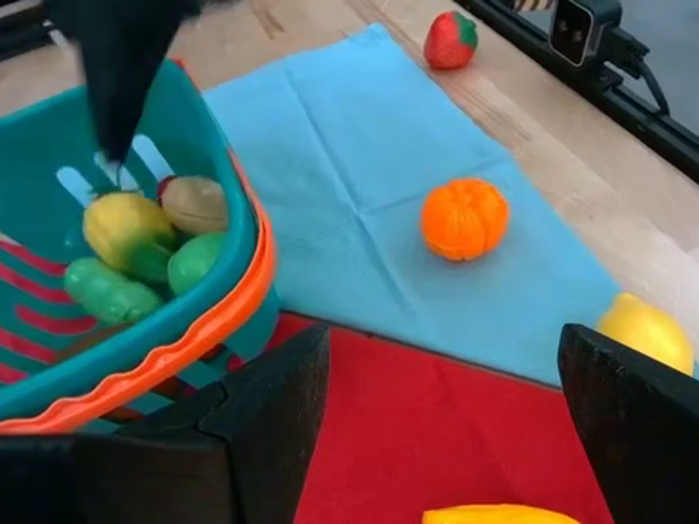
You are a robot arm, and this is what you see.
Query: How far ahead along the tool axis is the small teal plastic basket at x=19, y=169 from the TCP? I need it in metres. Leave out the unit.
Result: 0.216
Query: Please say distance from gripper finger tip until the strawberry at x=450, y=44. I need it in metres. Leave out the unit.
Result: 0.350
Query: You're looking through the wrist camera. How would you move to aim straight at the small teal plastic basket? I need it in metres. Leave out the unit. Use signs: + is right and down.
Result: (-0.267, -0.011)
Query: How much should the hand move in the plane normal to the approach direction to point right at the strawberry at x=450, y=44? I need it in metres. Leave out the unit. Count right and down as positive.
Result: (0.027, -0.097)
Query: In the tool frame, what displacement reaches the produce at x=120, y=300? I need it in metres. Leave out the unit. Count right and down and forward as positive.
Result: (-0.179, 0.057, 0.156)
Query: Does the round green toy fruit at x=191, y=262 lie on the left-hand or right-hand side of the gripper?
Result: left
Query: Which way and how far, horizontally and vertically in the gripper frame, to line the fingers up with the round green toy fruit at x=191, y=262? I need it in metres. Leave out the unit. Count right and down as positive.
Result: (-0.129, 0.031)
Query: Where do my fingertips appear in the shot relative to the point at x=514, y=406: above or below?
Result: above
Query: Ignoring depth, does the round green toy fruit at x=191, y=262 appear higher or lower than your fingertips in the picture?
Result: higher
